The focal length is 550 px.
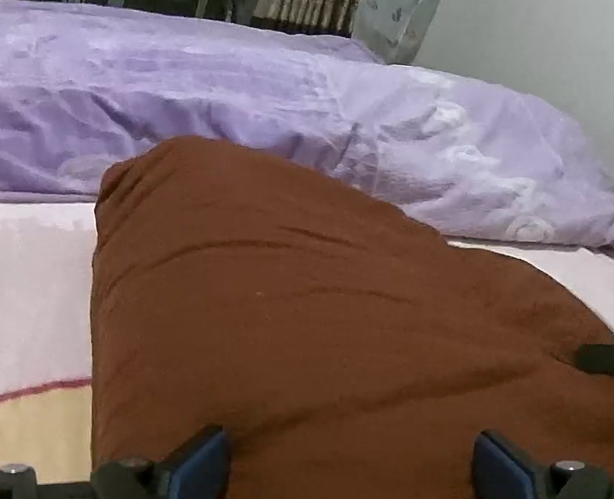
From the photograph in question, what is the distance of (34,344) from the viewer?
0.29 m

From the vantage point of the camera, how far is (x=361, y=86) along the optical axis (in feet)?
2.15

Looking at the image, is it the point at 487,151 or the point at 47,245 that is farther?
the point at 487,151

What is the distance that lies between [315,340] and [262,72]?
0.50 m

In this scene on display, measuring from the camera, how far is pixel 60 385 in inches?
10.74

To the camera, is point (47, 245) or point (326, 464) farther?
point (47, 245)

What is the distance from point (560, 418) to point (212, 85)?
473 mm

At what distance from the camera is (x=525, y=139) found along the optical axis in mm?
712

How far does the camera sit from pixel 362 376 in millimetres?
158

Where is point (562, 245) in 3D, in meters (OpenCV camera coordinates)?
(0.278, -0.008, 0.554)

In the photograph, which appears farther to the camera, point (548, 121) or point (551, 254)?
point (548, 121)

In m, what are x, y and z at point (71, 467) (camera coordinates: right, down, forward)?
(-0.116, 0.101, 0.230)

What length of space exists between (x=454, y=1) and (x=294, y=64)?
5.886 feet

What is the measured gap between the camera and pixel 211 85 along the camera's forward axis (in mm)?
537

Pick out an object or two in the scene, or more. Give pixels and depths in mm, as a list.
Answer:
- rumpled purple duvet (88, 85): 450 mm
- brown garment (330, 326): 178 mm

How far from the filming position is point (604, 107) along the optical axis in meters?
1.41

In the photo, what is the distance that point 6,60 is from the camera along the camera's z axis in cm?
52.2

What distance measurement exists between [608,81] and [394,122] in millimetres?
1180
